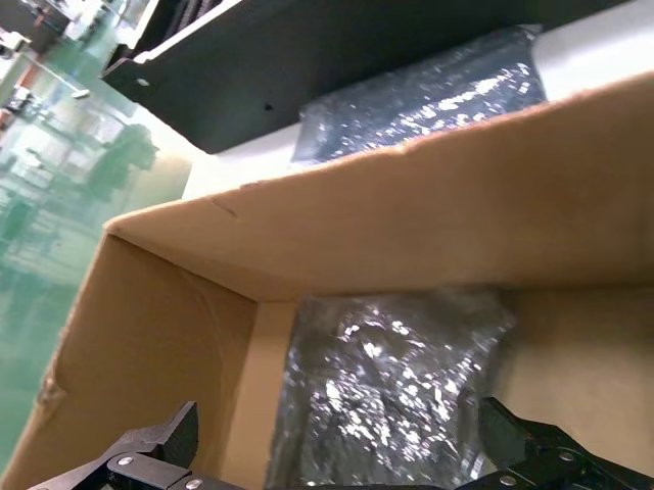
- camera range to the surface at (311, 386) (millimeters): 301
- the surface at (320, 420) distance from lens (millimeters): 281
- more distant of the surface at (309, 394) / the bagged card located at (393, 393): surface at (309, 394)
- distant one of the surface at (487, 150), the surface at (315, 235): surface at (315, 235)
